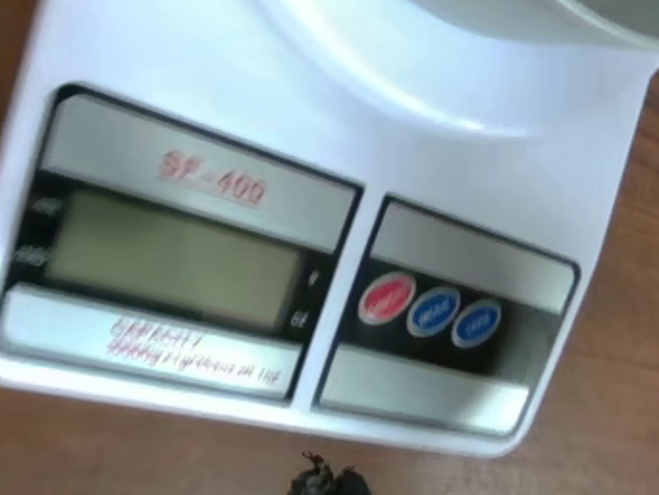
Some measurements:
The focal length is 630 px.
**Any idea how wide the display at (x=137, y=251) is?**
0.8 inches

**How long is it, the display at (x=137, y=251)?**
2.0 inches

**How far is the display at (x=137, y=251) from where the picture was taken?**
5.2 inches

**Give the depth of the scale at (x=291, y=232) relative to the camera.**
5.7 inches

